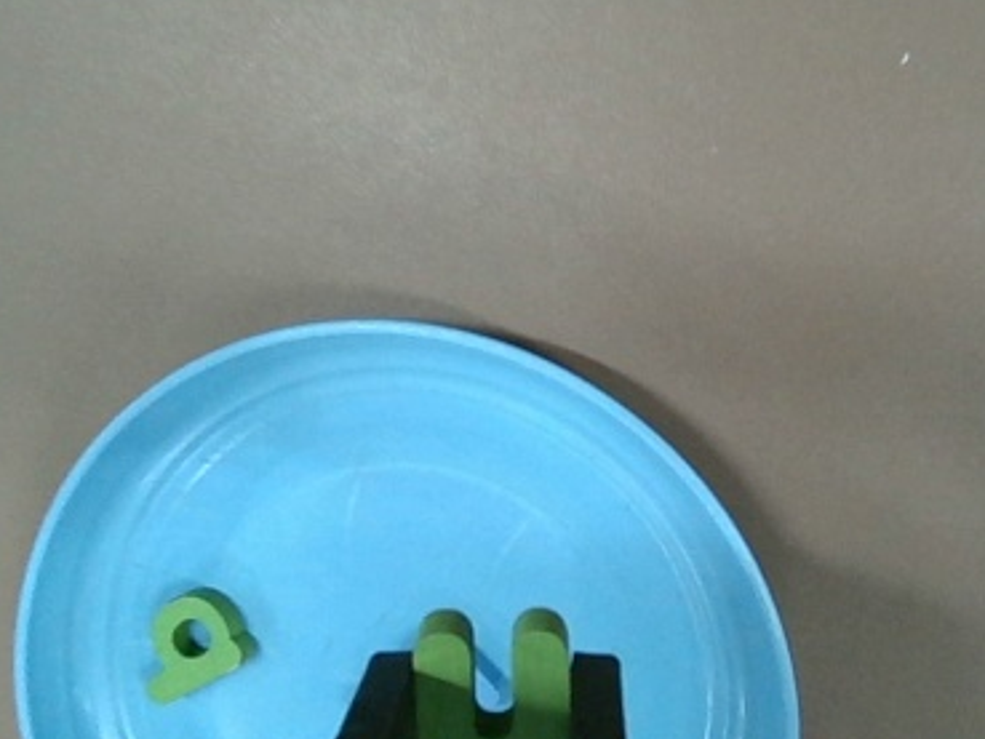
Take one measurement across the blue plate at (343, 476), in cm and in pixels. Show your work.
Real size ≈ 18.2 cm
Opposite edges: (27, 574), (758, 571)
Size in the image = √((758 - 27)² + (574 - 571)²) = 731 px
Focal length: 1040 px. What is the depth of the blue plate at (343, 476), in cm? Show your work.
Depth = focal length × real size / size in the image = 1040 × 18.2 / 731 = 25.9 cm
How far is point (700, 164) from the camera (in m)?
0.248
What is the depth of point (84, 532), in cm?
26.4
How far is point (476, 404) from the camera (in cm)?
25.0
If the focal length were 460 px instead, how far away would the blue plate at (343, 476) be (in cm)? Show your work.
Depth = focal length × real size / size in the image = 460 × 18.2 / 731 = 11.5 cm
